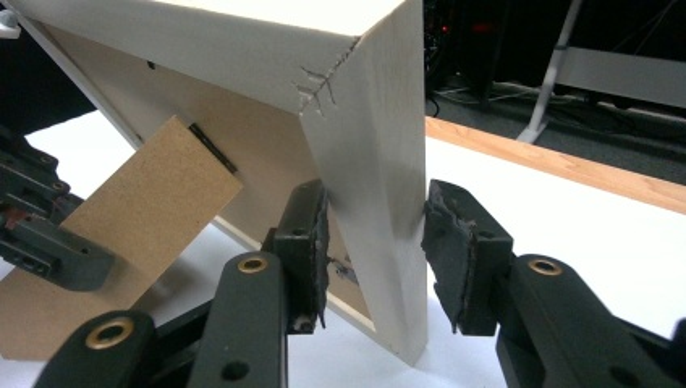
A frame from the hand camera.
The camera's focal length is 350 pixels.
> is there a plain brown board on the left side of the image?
yes, there is
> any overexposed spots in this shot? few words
yes, top of the frame and the white tabletop
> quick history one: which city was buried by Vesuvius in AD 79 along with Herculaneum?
Pompeii
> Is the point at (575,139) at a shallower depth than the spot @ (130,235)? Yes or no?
No.
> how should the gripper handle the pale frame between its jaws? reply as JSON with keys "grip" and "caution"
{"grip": "close both jaws evenly on the flat sides of the frame edge", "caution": "use moderate force and avoid stressing the corner joint"}
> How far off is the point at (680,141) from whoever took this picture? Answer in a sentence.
Measured from the camera, the point at (680,141) is 1520 millimetres away.
